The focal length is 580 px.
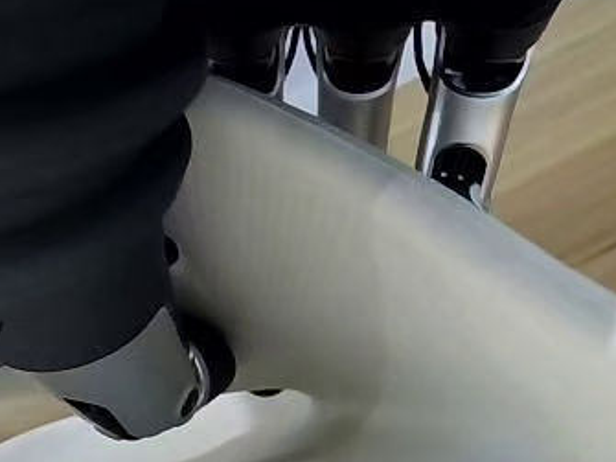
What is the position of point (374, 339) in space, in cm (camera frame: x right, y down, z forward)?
(1.4, 2.3, 12.2)

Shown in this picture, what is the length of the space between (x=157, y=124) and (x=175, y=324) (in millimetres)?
51

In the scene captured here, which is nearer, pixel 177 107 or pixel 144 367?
pixel 177 107

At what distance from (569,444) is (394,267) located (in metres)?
0.05

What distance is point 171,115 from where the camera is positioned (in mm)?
69

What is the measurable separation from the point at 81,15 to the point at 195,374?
8.8cm

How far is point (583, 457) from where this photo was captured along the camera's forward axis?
104mm

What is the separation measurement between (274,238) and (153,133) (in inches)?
1.99

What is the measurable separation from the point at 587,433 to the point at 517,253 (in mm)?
36

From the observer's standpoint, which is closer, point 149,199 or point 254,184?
point 149,199

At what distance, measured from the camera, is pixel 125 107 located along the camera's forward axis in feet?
0.21

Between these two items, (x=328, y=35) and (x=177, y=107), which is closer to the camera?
(x=177, y=107)

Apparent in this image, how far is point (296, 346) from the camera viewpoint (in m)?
0.14

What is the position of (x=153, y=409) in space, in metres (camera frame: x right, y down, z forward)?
(-0.032, 0.036, 0.115)

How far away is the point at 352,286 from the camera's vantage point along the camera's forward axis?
11.7cm

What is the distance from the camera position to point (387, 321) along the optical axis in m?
0.12

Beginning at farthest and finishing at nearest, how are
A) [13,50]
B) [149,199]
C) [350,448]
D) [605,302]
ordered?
[350,448] → [605,302] → [149,199] → [13,50]

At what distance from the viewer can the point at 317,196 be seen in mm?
109

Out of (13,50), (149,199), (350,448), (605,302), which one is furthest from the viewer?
(350,448)

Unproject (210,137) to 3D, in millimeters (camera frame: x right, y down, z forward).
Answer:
(-18, -17, 109)

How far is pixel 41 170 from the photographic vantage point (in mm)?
62

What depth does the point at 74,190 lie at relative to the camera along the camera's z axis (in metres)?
0.07
